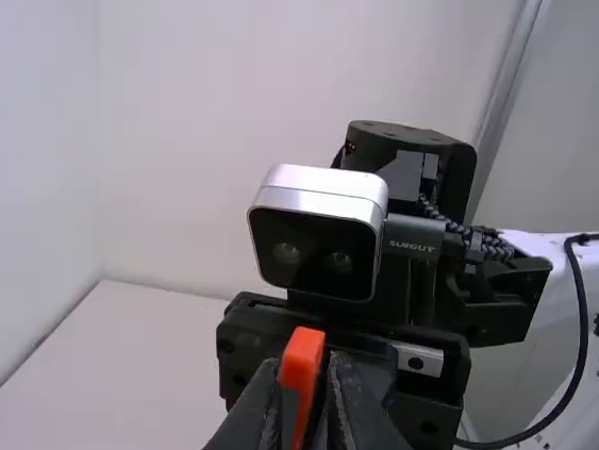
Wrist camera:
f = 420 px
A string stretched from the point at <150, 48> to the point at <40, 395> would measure 64.9 cm.
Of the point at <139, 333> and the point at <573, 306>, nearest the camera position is the point at <573, 306>.
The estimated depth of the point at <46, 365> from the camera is 73.0 cm.
